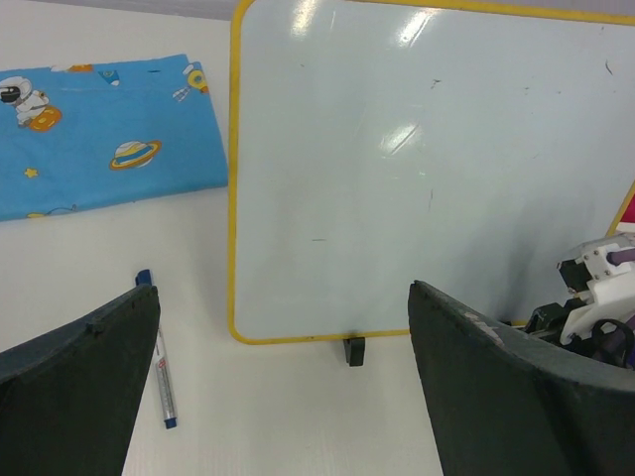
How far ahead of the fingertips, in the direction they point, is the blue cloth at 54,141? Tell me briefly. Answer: About 0.274 m.
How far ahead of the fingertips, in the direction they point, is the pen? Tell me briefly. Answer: About 0.064 m.
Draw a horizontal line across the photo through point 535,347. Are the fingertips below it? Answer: No.
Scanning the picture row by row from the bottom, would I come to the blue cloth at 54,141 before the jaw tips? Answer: No.
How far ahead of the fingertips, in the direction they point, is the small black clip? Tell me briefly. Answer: About 0.092 m.
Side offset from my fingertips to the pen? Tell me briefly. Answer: Roughly 0.104 m to the left.
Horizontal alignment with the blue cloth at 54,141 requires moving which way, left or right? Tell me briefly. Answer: Should be left.
